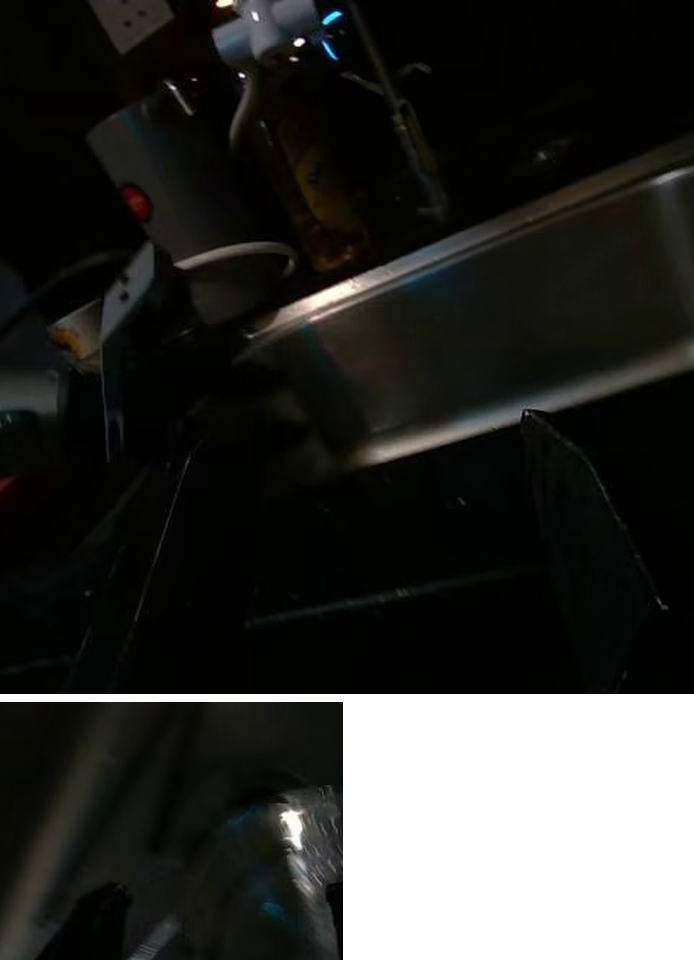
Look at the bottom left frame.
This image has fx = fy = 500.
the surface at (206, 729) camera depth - 15.6 inches
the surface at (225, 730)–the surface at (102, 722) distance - 4.0 inches
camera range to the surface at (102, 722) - 16.2 inches
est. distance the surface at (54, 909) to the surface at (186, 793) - 5.2 inches
